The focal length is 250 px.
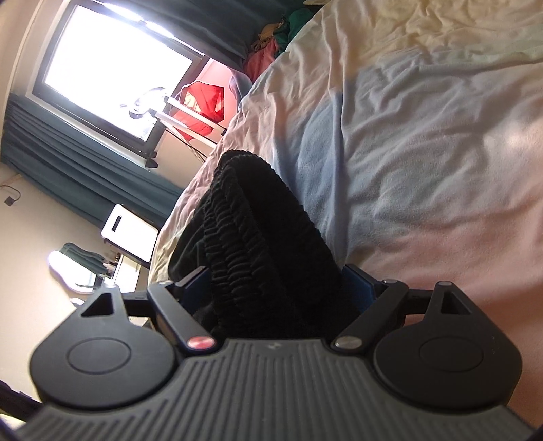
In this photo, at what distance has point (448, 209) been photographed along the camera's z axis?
5.39 inches

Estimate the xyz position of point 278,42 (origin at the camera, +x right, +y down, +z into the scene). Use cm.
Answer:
(0.8, -85.9, 109.6)

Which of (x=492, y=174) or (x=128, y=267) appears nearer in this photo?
(x=492, y=174)

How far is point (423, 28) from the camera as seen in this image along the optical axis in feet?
0.790

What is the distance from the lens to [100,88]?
146.9 centimetres

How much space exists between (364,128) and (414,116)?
0.056 metres

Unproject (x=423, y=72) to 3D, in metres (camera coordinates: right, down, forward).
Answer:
(0.151, -0.143, 0.200)

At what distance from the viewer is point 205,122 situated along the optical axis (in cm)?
132.8

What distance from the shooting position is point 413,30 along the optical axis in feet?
0.841

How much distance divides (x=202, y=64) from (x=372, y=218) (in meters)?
1.804

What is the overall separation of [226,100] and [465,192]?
1.463 meters

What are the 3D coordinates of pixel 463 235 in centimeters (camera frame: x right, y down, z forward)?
(11.2, 1.5, 12.2)

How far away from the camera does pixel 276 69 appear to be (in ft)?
1.835

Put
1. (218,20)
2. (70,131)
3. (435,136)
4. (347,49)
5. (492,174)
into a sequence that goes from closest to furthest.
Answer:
(492,174)
(435,136)
(347,49)
(218,20)
(70,131)

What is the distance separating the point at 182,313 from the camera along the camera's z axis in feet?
0.234

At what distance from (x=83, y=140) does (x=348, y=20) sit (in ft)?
6.503

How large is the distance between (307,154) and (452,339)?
284mm

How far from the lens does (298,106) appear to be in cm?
41.6

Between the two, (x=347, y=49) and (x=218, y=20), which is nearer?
(x=347, y=49)

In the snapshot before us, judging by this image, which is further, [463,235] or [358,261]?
[358,261]

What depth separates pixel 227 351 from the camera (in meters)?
0.053

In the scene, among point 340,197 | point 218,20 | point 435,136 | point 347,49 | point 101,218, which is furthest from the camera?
point 101,218

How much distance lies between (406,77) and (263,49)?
1.280 metres
